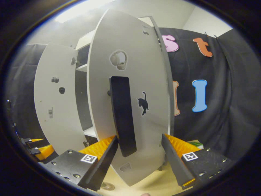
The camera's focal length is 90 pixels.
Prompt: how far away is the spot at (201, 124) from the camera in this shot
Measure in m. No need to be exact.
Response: 0.47 m

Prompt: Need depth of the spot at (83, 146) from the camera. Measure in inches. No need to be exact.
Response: 15 in

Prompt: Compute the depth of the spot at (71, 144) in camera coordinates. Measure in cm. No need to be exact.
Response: 31 cm

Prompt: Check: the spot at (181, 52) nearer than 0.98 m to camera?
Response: yes

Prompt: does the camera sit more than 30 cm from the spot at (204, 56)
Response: yes

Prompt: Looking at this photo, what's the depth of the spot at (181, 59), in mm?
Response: 499 mm

